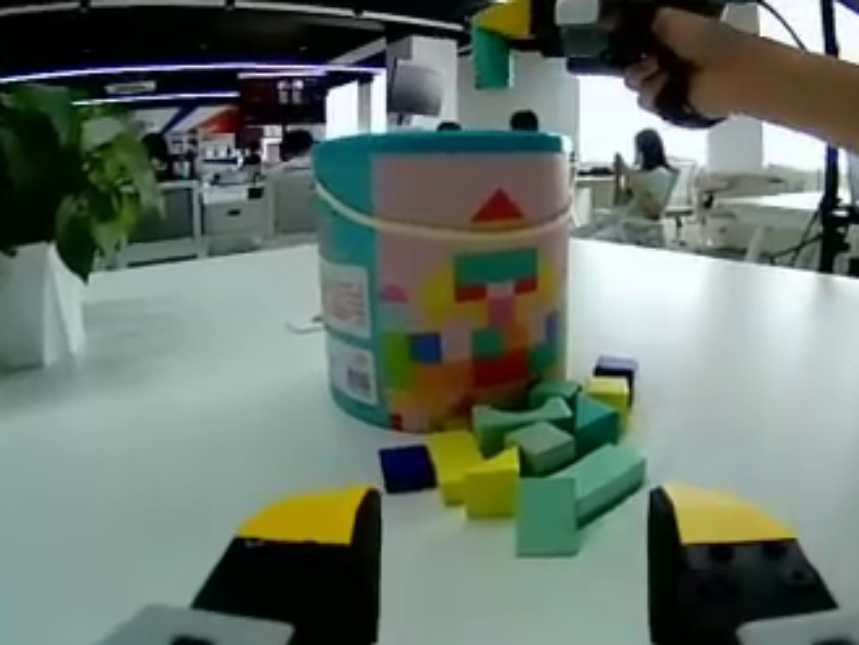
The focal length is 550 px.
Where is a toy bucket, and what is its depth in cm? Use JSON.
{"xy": [437, 270], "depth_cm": 34.3}
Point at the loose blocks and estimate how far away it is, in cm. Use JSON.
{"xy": [528, 450], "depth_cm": 28.8}
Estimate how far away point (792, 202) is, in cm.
238.6
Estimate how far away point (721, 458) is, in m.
0.316
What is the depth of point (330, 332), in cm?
39.0
